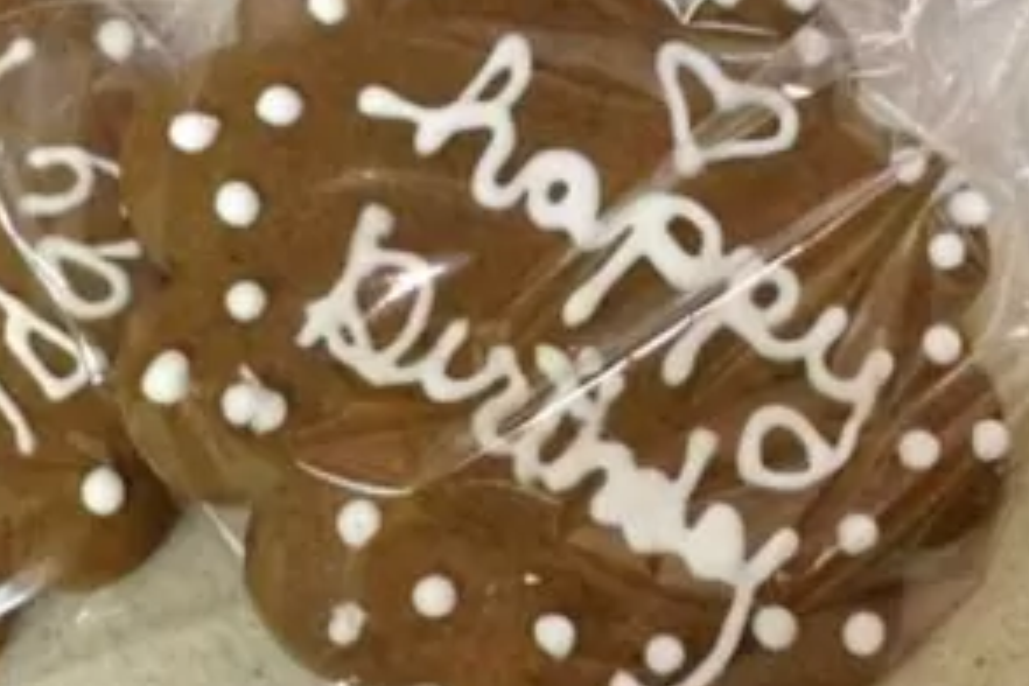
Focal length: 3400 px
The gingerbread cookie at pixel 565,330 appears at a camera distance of 37.9 cm.
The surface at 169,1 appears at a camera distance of 40.4 cm.
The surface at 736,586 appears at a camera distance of 37.6 cm.
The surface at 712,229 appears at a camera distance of 38.0 cm.
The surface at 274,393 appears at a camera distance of 37.4 cm.
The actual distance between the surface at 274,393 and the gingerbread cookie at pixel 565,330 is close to 3.3 cm.
